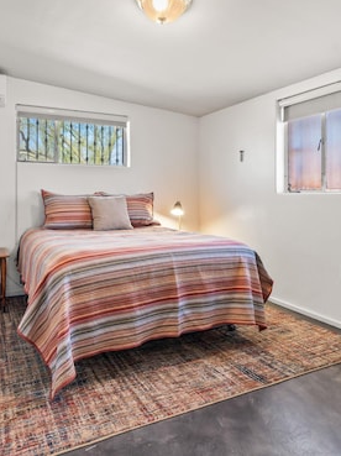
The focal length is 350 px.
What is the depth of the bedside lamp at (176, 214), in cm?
432.8
